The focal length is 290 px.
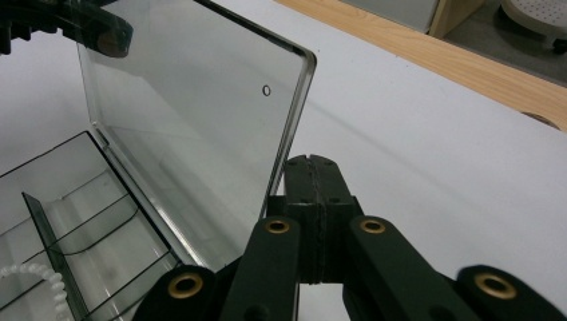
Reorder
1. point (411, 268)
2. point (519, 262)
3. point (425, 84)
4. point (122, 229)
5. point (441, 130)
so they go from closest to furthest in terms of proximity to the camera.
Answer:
point (411, 268), point (519, 262), point (122, 229), point (441, 130), point (425, 84)

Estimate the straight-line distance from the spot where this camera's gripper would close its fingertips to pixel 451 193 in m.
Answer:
0.159

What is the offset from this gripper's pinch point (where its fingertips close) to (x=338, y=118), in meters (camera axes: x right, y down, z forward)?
(0.044, -0.046, 0.161)

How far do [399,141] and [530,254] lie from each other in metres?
0.117

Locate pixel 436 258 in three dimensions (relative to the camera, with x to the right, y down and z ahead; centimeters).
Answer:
(10.1, 6.5, 19.0)

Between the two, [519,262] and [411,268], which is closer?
[411,268]

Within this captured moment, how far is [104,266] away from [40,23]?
0.177m

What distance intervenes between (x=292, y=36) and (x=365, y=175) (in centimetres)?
22.0

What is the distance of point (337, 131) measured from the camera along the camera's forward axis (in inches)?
10.33

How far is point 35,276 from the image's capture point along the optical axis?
0.653ft

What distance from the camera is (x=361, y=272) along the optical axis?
2.45 inches

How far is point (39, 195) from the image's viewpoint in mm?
225

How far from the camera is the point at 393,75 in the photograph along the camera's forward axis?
0.998ft

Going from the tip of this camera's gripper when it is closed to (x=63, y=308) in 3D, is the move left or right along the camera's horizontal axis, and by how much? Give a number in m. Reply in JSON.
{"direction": "left", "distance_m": 0.150}

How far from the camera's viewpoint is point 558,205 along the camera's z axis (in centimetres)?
20.6

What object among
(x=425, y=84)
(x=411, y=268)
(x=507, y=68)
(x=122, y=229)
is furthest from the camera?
(x=507, y=68)

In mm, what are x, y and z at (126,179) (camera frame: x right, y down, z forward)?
(-103, 13, 191)

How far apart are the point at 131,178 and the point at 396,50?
338 mm

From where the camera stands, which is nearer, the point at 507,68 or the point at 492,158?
the point at 492,158

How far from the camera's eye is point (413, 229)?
0.665ft

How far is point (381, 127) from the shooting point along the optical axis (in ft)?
0.858

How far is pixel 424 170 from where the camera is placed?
0.231 metres

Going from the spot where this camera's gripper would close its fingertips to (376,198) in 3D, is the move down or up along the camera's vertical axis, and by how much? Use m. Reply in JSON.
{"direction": "down", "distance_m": 0.022}

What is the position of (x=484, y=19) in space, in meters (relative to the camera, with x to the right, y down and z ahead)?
(1.012, -0.707, 1.446)

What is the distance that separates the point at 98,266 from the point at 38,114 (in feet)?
0.682

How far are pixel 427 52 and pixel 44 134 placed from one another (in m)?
0.436

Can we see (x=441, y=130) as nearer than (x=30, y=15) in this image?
No
